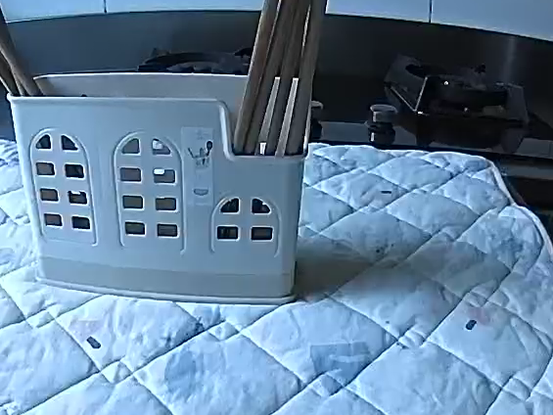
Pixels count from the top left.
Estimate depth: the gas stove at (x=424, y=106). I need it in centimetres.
87.2cm.
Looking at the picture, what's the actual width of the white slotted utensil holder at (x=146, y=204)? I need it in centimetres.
18.8cm.
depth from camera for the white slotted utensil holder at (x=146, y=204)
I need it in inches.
15.3in.
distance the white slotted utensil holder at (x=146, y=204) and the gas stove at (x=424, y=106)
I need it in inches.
26.1in.
